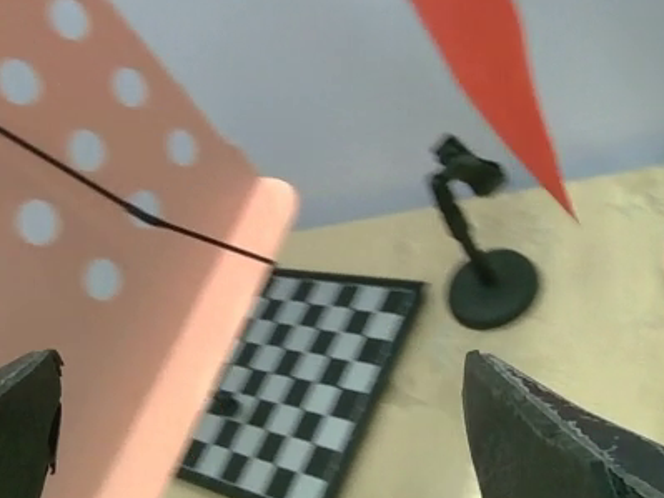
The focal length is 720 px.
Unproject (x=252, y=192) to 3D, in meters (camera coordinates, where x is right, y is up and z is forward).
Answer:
(-0.047, 0.033, 0.419)

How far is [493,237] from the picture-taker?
0.903 m

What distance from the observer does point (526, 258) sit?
84.0cm

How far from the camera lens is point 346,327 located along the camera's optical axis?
0.888 m

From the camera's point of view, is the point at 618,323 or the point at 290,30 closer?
the point at 618,323

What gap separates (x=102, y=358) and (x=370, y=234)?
0.701 metres

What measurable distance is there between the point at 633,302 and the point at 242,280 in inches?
20.58

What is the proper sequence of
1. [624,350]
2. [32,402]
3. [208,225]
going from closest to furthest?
[32,402]
[208,225]
[624,350]

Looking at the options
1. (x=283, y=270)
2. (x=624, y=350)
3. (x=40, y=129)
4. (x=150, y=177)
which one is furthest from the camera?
(x=283, y=270)

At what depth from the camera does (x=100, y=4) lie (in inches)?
13.42

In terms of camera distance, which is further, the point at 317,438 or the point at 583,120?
the point at 583,120

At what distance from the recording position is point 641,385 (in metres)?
0.696

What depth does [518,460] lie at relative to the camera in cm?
11.5

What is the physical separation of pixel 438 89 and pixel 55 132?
2.001 ft

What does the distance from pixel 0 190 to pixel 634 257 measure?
0.684 m

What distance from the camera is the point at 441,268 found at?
90.6 centimetres

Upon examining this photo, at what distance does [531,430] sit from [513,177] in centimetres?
86.7

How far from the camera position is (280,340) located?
3.031 feet

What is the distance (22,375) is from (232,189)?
0.285 metres

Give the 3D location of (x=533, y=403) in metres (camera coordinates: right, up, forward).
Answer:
(0.031, -0.024, 0.112)

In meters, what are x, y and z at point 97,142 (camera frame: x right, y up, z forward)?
(-0.112, 0.050, 0.334)

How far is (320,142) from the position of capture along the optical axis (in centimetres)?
96.9
